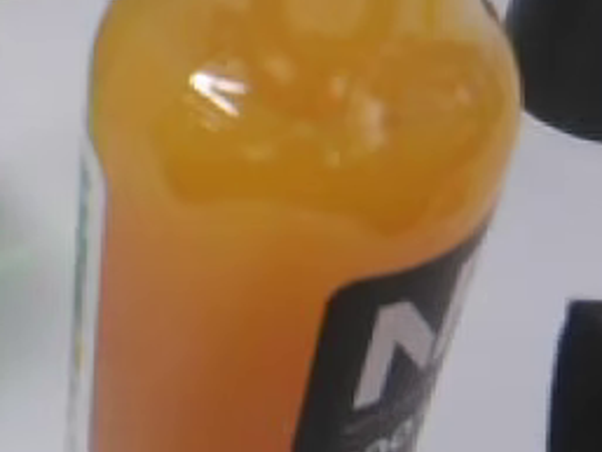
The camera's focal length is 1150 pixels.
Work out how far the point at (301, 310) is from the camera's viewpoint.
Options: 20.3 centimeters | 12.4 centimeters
12.4 centimeters
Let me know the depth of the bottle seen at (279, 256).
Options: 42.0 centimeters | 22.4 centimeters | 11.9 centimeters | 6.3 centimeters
11.9 centimeters
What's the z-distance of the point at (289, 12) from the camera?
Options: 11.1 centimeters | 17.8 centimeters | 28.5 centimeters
11.1 centimeters
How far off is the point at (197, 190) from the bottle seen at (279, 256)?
1.1 centimeters
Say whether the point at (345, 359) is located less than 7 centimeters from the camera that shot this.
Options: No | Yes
No
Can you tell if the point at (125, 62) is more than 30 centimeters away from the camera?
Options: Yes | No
No
